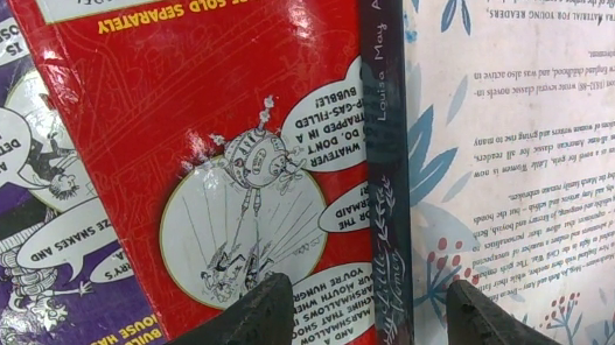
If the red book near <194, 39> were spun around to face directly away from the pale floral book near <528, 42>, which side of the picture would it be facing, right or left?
Left
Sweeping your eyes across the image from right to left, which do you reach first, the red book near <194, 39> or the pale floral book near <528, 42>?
The pale floral book
